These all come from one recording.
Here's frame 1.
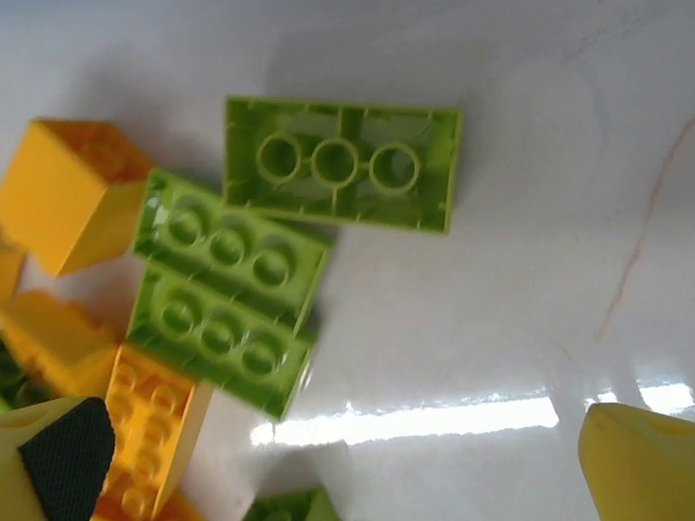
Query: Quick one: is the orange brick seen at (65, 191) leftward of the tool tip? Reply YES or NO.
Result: YES
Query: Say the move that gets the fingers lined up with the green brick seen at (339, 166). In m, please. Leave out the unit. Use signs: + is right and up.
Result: (-0.001, 0.033)
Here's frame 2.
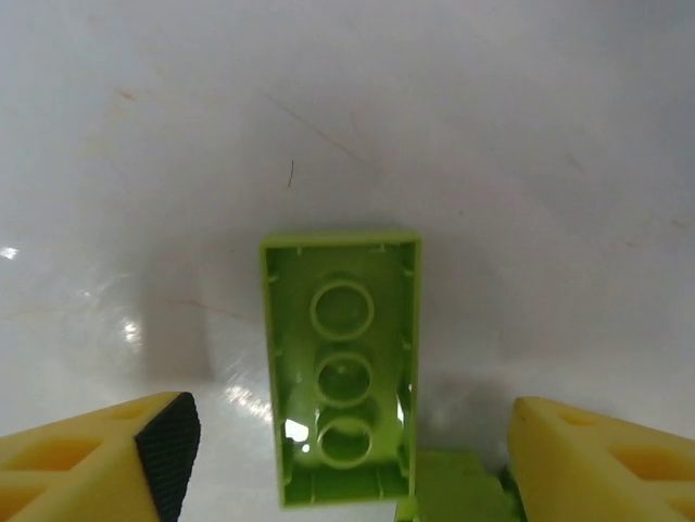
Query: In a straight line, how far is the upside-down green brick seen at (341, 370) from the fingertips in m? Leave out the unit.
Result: 0.010
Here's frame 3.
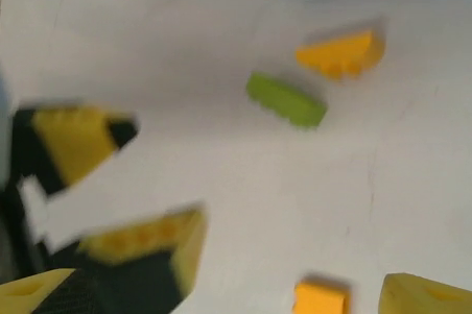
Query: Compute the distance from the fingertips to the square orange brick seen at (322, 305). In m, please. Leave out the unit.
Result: 0.246
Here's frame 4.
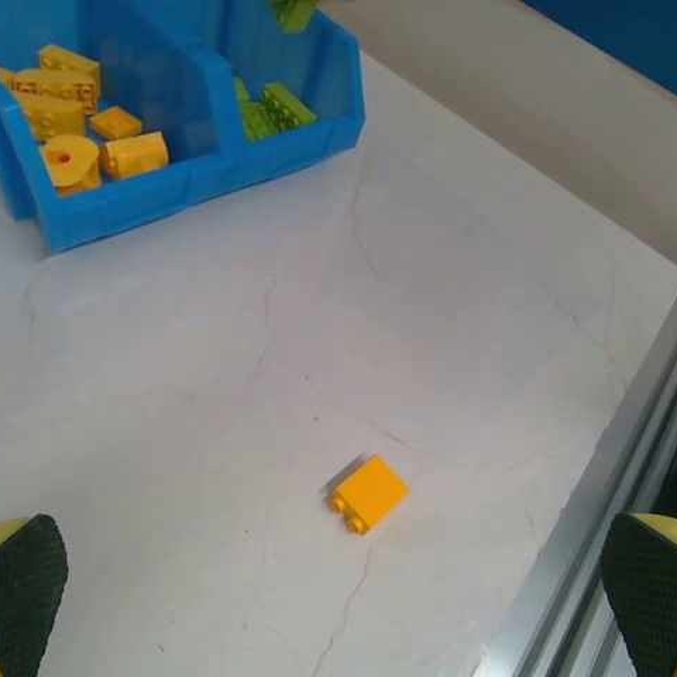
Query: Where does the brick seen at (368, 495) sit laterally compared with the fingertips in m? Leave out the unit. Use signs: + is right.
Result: 0.025
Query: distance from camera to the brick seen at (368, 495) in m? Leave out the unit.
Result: 0.336
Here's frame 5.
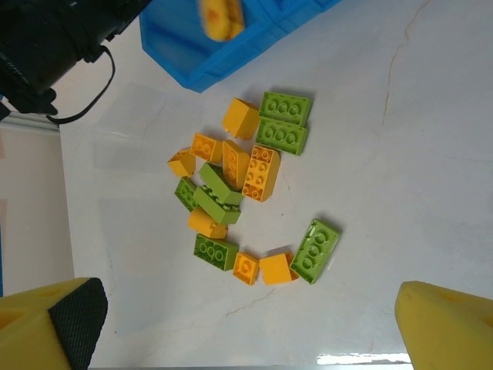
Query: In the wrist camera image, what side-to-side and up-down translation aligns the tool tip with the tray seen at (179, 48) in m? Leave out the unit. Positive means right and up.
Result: (-0.094, 0.054)
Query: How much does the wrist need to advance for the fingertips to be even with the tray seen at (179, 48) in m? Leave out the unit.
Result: 0.378
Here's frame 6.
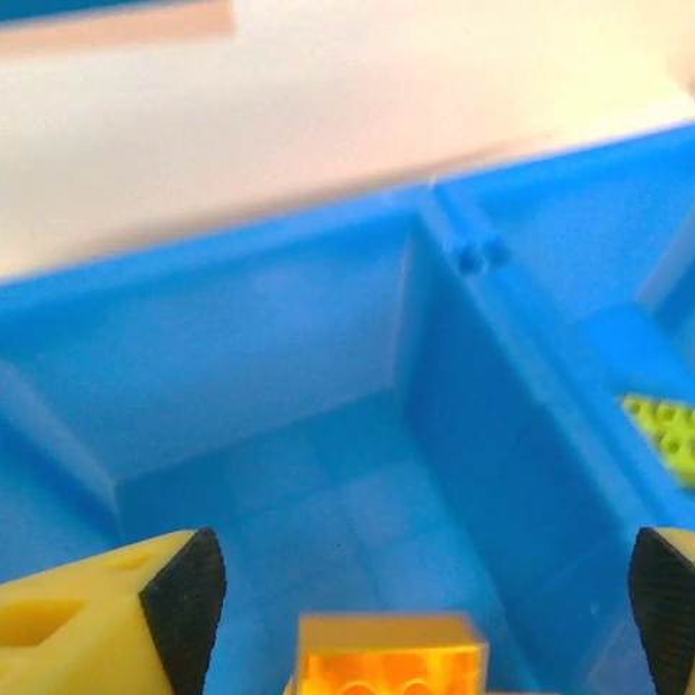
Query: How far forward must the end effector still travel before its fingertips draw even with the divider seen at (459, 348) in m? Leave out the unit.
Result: 0.100
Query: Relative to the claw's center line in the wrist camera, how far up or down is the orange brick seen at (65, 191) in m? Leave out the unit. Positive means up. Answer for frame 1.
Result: 0.025
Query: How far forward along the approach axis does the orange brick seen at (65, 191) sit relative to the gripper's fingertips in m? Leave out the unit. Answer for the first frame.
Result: 0.064
